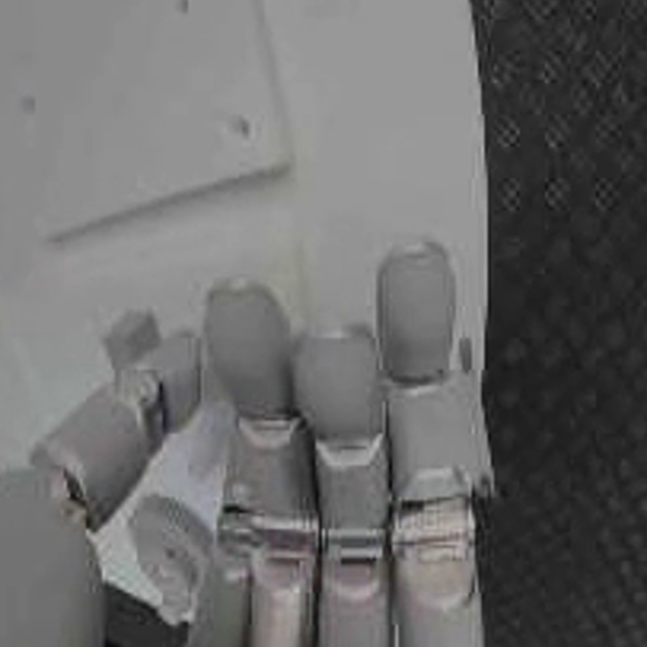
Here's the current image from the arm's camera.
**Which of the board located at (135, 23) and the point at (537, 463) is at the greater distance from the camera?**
point at (537, 463)

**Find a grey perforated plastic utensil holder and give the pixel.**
no grey perforated plastic utensil holder in view

